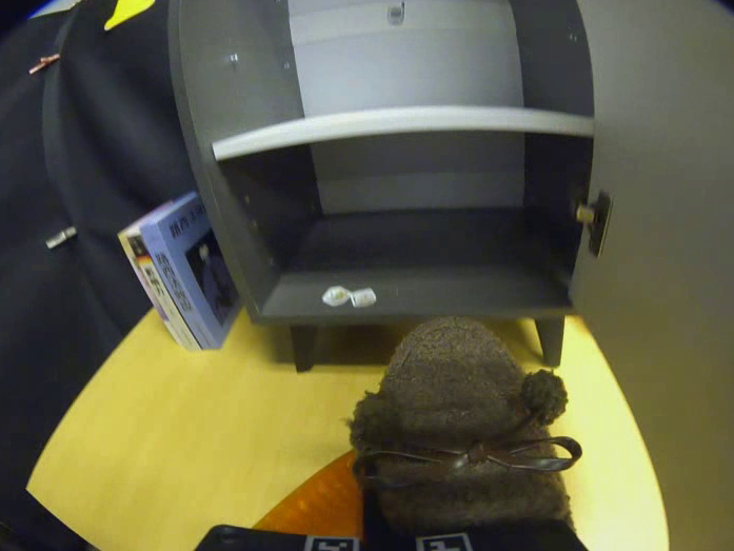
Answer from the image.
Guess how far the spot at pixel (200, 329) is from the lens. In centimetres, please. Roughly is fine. It's about 48 centimetres away.
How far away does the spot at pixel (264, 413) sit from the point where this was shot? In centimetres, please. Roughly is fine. It's roughly 37 centimetres from the lens.
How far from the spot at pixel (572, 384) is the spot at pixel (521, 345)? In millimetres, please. Just about 96 millimetres.
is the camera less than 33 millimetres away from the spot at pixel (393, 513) Nope
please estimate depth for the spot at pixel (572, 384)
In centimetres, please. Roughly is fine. About 35 centimetres.
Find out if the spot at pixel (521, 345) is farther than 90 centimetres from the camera Nope
